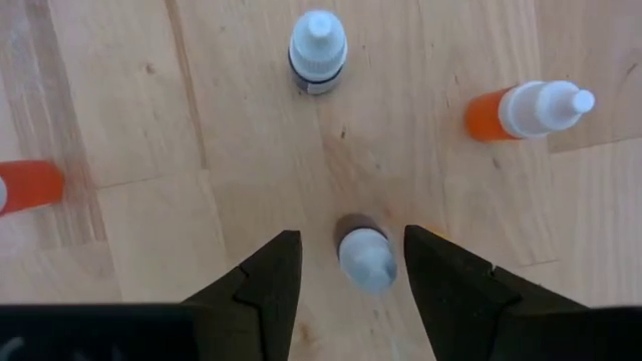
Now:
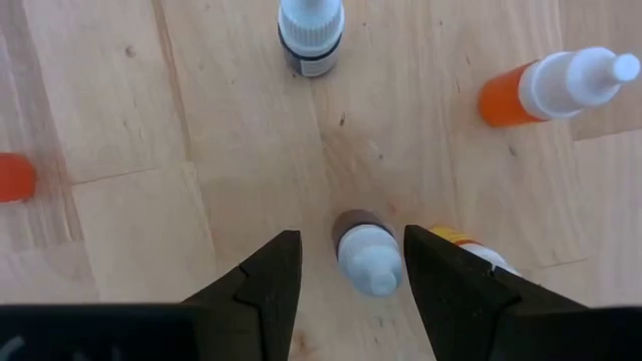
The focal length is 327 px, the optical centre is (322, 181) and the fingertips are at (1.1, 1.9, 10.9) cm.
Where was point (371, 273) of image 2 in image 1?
[369, 272]
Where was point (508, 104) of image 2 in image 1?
[490, 123]
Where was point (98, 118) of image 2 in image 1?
[121, 129]
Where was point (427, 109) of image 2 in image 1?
[420, 124]
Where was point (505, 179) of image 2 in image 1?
[488, 188]
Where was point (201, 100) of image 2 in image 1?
[215, 113]
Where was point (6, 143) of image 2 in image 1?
[37, 151]
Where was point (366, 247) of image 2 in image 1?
[364, 248]
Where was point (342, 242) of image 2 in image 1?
[342, 244]
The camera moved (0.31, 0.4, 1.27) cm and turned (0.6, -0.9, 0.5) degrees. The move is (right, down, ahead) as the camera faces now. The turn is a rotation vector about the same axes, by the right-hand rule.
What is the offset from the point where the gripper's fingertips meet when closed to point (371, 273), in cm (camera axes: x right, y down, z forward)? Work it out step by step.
In image 1: (369, 272)
Lens distortion: small
With the camera's turn undone = (369, 272) rotated by (-0.6, 0.9, -0.5) degrees = (375, 275)
Disparity in x = 375 - 371 = 4 px, too small to triangulate
Depth by eye ≈ 8.9 cm
Right of the camera = (x - centre x) * depth / focal length = (371 - 322) * 8.9 / 327 = 1.3 cm
Down from the camera = (y - centre y) * depth / focal length = (273 - 181) * 8.9 / 327 = 2.5 cm
Offset = (right, down, depth) - fingertips = (1.3, 2.5, 8.9) - (1.1, 1.9, 10.9) = (0.2, 0.6, -2.0) cm
Would the fingertips close on that exact spot? yes
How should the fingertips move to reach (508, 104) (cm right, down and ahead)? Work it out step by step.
In image 1: (490, 123)
Lens distortion: small
With the camera's turn undone = (490, 123) rotated by (-0.6, 0.9, -0.5) degrees = (496, 125)
Disparity in y = 125 - 104 = 21 px
Pixels from centre = 125 - 181 = -56 px
Depth = (focal length * move down - pixels from centre * move ahead) / disparity = (327 * 0.4 - (-56) * 1.27) / 21 = (130.8 - (-71.12)) / 21 = 201.92 / 21 = 9.6 cm
Right of the camera = (x - centre x) * depth / focal length = (508 - 322) * 9.6 / 327 = 5.5 cm
Down from the camera = (y - centre y) * depth / focal length = (104 - 181) * 9.6 / 327 = -2.3 cm
Offset = (right, down, depth) - fingertips = (5.5, -2.3, 9.6) - (1.1, 1.9, 10.9) = (4.4, -4.2, -1.3) cm
Would the fingertips close on that exact spot? no
